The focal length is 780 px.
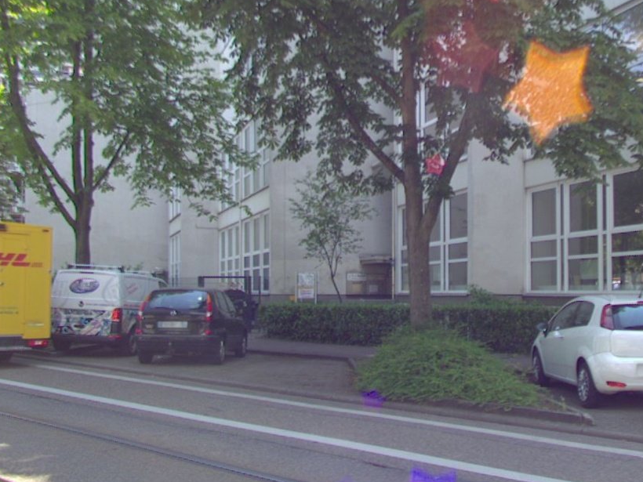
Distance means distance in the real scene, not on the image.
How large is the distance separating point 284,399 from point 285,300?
1541 cm

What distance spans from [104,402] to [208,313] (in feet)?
16.3

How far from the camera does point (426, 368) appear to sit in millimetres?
10770

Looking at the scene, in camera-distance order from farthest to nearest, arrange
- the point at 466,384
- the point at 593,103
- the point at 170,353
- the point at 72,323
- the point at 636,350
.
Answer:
the point at 72,323 → the point at 170,353 → the point at 593,103 → the point at 466,384 → the point at 636,350

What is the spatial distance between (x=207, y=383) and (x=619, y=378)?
6970 millimetres

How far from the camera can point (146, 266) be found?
43.7 meters

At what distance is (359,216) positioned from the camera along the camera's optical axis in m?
23.9

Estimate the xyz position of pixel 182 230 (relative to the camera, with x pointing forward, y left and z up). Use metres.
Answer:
(37.21, 6.39, 0.44)

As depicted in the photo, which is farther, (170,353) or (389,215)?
(389,215)

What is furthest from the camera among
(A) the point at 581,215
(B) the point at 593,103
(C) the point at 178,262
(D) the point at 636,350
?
(C) the point at 178,262

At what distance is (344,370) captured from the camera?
16.1 m

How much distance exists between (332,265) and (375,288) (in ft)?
5.83

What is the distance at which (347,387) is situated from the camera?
40.9 feet

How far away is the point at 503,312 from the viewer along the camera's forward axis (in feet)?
57.7

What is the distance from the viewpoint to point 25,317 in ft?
53.7

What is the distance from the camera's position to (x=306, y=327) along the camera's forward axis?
22.5m

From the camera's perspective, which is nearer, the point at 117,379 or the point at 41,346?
the point at 117,379

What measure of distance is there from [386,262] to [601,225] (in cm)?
919

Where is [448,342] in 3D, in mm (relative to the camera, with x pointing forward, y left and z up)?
(12295, -2030, -1579)

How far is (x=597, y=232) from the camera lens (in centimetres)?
2224

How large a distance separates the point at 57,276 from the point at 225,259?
17.4 metres

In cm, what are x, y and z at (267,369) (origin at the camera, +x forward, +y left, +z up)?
(1658, 111, -263)

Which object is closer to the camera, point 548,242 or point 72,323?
point 72,323
